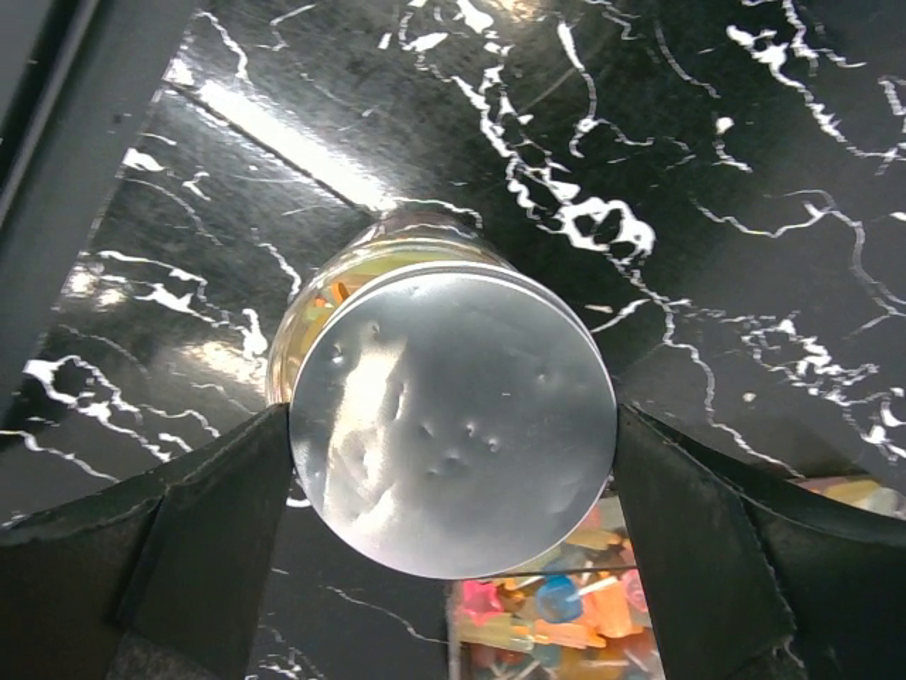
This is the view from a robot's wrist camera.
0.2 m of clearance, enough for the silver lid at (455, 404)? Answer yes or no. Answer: Yes
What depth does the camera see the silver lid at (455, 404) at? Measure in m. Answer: About 0.14 m
